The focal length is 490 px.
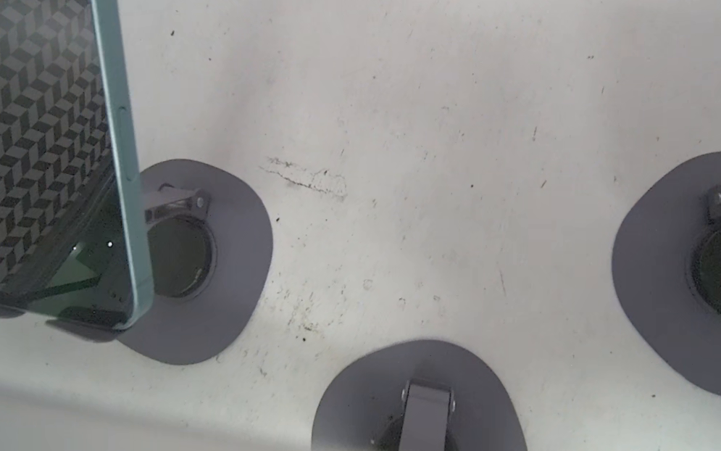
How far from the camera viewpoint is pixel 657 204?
19.1 centimetres

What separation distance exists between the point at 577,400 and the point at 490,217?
73 mm

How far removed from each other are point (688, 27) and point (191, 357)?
0.805ft

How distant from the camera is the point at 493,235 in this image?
0.653 feet

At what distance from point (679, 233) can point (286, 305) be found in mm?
158

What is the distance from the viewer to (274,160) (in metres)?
0.219

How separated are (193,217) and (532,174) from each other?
0.146m

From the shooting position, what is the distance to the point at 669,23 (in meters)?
0.205

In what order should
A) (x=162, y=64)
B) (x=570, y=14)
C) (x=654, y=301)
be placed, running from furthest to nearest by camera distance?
(x=162, y=64) → (x=570, y=14) → (x=654, y=301)

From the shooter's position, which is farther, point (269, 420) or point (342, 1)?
point (342, 1)

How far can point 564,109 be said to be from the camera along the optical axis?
0.204 metres

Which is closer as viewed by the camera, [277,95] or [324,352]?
[324,352]

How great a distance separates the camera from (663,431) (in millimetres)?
177

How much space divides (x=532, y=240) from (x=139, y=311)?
0.478 ft

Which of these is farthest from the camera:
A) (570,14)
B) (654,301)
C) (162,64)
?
(162,64)

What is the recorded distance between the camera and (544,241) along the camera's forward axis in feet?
0.642

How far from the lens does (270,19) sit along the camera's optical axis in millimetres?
232

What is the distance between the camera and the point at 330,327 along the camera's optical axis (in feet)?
0.662

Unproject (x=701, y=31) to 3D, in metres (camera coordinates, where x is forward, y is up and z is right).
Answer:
(0.202, 0.076, 0.141)

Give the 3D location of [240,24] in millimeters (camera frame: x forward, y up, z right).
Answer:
(234, 90, -56)

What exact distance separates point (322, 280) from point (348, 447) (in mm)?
63

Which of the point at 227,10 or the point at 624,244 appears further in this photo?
the point at 227,10

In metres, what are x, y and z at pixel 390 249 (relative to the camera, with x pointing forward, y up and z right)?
(0.204, -0.010, 0.013)
